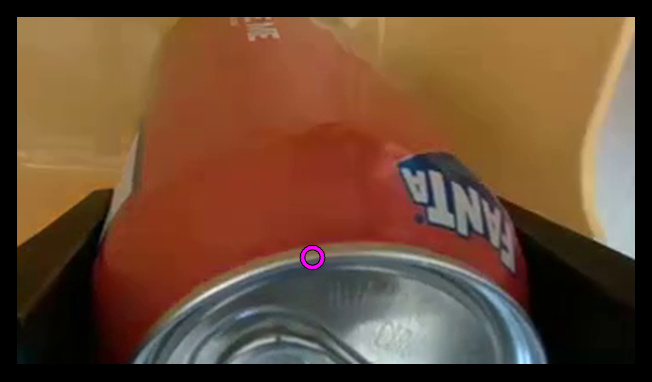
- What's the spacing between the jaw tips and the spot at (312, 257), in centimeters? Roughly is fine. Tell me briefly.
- The spot at (312, 257) lies roughly 5 cm from the fingertips.
